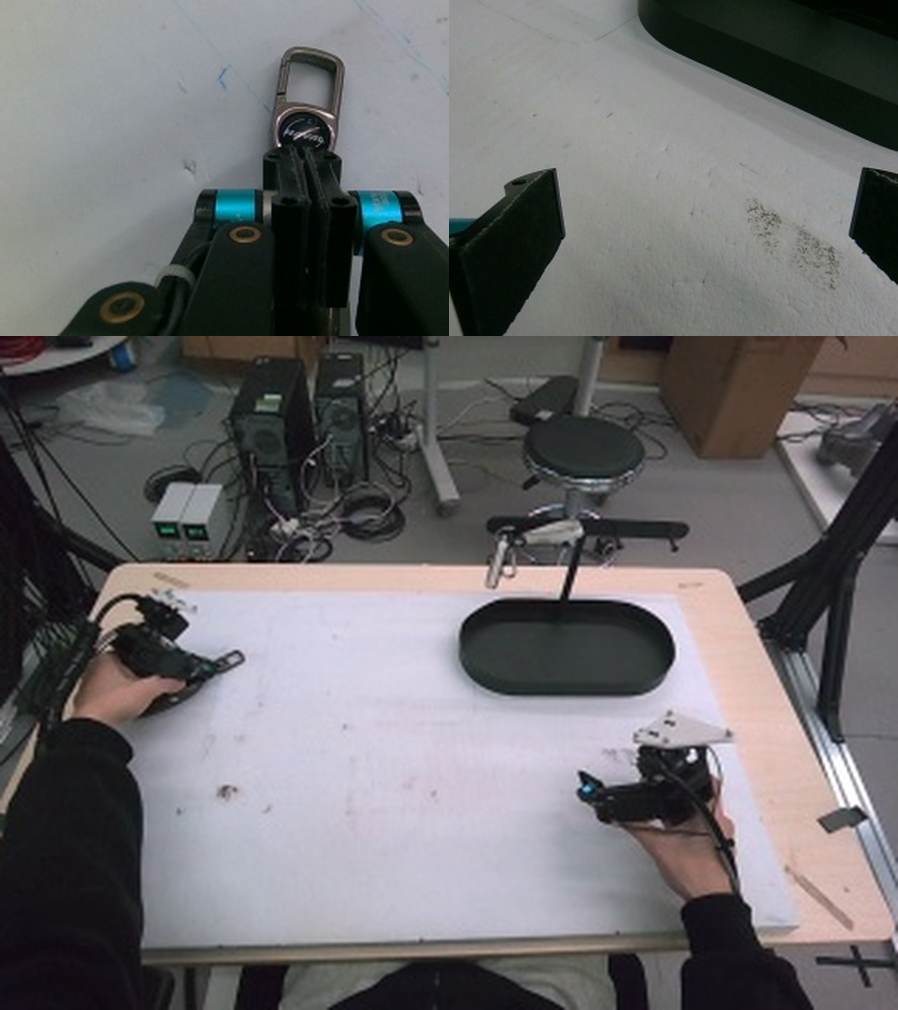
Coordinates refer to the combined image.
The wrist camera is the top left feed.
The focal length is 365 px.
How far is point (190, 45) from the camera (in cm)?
12.9
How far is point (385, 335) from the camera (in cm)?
6.5
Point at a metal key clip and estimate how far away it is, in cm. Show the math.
Position in the image: (307, 97)
Opposite edges: (275, 94), (340, 102)
Apparent span = √((340 − 275)² + (102 − 94)²) = 65 px
True span ≈ 2.1 cm
Distance from the camera = focal length × true span / apparent span = 365 × 2.1 / 65 = 11.8 cm
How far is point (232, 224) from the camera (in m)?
0.08
